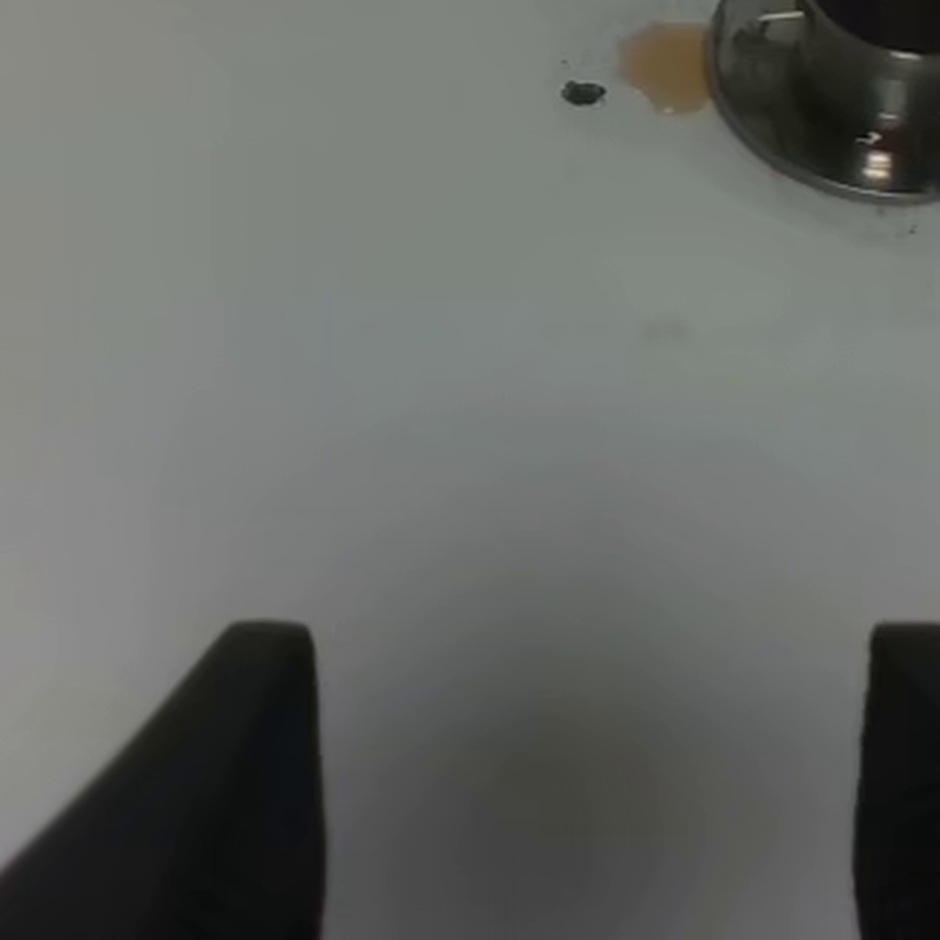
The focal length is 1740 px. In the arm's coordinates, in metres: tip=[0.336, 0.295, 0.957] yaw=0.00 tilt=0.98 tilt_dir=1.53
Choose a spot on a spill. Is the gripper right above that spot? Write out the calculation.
Spill: at (664, 59)
Going straight down, the gripper lands: below the picture
Error right in the picture: about 0.043 m
Error up in the picture: about 0.254 m
Picture right, in the arm's axes = (cos(yaw), sin(yaw)) = (cos(0.00), sin(0.00)) = (1.000, 0.000)
Picture up, in the arm's axes = (-sin(yaw), cos(yaw)) = (0.000, 1.000)
Move = error right * picture right + error up * picture up = 0.043 * (1.000, 0.000) + 0.254 * (0.000, 1.000) = (0.043, 0.254) m
New position = tip + move = (0.336, 0.295) + (0.043, 0.254) = (0.379, 0.549) m
Length of the move = sqrt(0.043^2 + 0.254^2) = 0.258 m
Lined up (within 0.02 m)? 0.258 >= 0.02, so no
